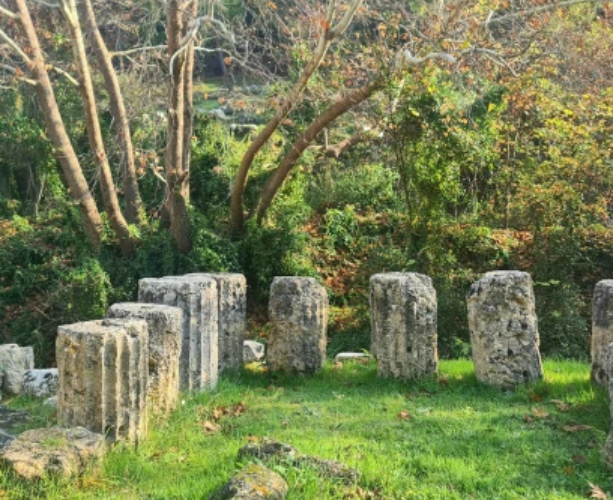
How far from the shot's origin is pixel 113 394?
6584mm

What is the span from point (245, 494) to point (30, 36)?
33.8 feet

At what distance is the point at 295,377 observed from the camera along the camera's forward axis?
9.32 meters

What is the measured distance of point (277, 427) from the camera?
702 cm

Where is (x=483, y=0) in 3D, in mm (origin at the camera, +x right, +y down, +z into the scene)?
(2873, -4065, 13962)

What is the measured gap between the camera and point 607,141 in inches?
515

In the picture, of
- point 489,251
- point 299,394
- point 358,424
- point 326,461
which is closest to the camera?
point 326,461

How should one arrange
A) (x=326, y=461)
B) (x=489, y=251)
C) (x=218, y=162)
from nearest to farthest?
(x=326, y=461)
(x=489, y=251)
(x=218, y=162)

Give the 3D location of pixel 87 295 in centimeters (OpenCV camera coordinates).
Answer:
(-352, 72, 1376)

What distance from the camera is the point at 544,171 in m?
13.0

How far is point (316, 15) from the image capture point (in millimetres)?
12510

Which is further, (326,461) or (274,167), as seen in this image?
(274,167)

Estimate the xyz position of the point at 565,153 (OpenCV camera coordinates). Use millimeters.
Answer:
(3922, -1466, 13180)

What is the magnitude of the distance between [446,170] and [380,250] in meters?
1.58

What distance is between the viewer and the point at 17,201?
19887 mm

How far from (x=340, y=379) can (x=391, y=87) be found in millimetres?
4577

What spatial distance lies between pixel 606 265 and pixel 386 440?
7.72 m

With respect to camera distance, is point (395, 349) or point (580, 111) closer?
point (395, 349)

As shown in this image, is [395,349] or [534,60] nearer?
[395,349]

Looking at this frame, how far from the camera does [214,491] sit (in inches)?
203

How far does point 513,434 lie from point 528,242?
23.0ft

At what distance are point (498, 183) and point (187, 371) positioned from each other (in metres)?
7.40

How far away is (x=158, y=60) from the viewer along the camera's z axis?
16459 mm
